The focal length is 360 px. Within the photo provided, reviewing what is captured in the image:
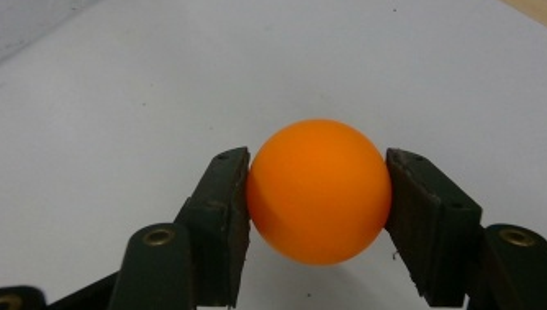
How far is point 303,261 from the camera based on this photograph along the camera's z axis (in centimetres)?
8.6

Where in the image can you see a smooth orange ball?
(318, 191)

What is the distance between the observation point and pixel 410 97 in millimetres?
179

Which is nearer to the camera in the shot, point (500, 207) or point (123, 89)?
point (500, 207)

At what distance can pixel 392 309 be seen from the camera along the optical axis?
13.9cm

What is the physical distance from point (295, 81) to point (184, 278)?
14.0cm

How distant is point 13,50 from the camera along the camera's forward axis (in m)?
0.19

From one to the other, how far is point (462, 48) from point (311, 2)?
88 millimetres

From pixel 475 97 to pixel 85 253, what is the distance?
197 mm

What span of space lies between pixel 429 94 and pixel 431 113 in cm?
1.2

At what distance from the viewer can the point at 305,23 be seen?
0.654ft

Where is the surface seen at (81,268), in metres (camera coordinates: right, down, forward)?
(-0.078, 0.046, 0.148)

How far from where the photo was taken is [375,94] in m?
0.18

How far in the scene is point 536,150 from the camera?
16.6 cm

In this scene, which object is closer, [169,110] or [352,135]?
[352,135]

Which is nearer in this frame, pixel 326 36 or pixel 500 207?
pixel 500 207

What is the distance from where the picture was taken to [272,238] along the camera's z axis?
0.09 m

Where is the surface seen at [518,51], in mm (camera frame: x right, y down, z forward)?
(136, -57, 190)
